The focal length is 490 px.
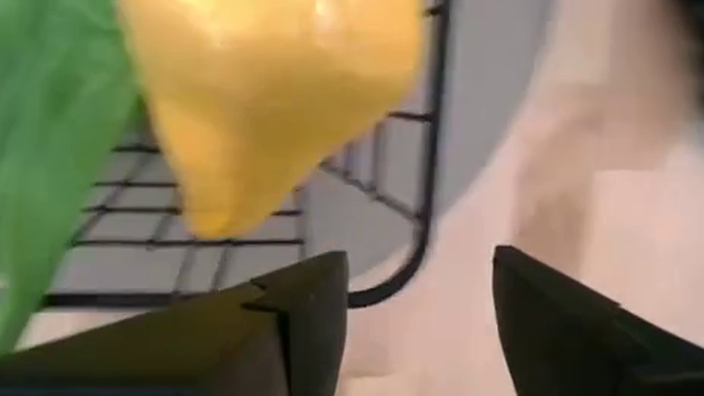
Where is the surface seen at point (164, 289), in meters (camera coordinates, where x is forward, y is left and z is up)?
(0.264, 0.100, -0.049)

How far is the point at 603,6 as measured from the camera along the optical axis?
0.265 m

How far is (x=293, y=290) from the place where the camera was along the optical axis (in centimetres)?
8.2

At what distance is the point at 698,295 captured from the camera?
31.0 cm

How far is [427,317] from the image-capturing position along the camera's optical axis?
0.287 m

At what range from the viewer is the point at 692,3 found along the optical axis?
254 mm

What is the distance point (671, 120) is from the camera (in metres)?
0.284

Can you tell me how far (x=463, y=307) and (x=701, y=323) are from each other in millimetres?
167

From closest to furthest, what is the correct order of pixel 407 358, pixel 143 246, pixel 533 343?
pixel 533 343
pixel 143 246
pixel 407 358

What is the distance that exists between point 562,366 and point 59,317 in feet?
0.861

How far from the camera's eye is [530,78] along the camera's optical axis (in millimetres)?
267

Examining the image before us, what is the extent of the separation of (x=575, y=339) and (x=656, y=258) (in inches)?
11.02

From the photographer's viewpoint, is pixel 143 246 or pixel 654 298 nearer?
pixel 143 246

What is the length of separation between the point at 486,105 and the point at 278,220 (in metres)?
0.129

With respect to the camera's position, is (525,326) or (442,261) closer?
(525,326)

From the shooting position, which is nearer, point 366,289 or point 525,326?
point 525,326

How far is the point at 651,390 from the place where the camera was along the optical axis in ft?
0.180

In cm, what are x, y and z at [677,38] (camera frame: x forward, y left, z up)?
(27.4, -18.7, 9.1)

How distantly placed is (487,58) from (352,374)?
194 millimetres

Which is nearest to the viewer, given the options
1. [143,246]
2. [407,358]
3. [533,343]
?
[533,343]

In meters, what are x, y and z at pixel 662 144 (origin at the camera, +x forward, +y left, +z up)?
(0.286, -0.185, 0.032)

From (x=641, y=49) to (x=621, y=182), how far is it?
0.253ft

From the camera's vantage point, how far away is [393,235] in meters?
0.275
